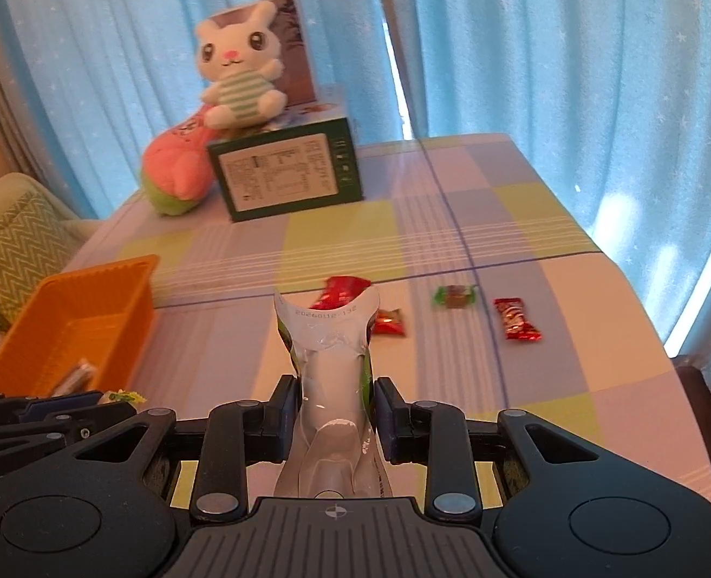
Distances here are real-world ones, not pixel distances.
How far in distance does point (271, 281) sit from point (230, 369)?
129 millimetres

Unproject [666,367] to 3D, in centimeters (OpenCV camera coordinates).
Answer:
(29.0, 7.2, 28.9)

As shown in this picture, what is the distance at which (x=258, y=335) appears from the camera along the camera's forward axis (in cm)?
41.3

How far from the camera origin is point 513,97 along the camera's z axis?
698 mm

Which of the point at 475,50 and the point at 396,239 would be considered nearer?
the point at 396,239

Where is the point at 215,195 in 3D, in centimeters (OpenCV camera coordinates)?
(-25.1, -17.0, 68.9)

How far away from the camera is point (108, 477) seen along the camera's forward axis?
56 millimetres

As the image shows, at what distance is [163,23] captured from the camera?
2.384ft

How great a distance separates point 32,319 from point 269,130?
16.50 inches

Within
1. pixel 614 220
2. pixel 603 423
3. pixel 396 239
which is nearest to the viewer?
pixel 603 423

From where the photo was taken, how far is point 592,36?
1.758ft

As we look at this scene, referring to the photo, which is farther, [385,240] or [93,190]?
[93,190]

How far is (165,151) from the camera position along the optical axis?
60.3cm

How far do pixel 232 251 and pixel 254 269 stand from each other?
0.204ft

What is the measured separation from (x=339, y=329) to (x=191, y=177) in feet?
1.754

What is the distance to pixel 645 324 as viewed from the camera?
1.083 feet

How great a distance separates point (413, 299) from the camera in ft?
1.363

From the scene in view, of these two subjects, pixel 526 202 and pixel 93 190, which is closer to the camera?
pixel 526 202

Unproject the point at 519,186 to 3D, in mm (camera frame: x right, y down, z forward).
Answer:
(243, -150, 553)

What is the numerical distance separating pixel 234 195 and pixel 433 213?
28.7 centimetres

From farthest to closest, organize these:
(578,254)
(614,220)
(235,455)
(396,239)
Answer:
(614,220) → (396,239) → (578,254) → (235,455)

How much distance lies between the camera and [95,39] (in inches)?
31.78

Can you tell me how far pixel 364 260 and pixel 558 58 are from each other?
0.580m
